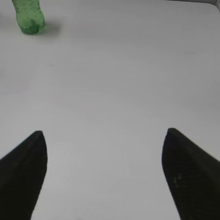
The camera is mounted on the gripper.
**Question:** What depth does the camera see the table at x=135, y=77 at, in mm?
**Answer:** 447 mm.

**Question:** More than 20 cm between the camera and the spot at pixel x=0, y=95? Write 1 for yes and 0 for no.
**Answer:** 1

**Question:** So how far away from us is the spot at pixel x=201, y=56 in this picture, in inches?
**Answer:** 19.3 in.

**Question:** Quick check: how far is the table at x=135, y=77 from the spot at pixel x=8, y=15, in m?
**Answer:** 0.349 m.

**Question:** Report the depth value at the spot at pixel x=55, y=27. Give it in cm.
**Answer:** 52.3 cm.

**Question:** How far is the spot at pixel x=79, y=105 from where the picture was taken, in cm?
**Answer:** 40.1 cm.

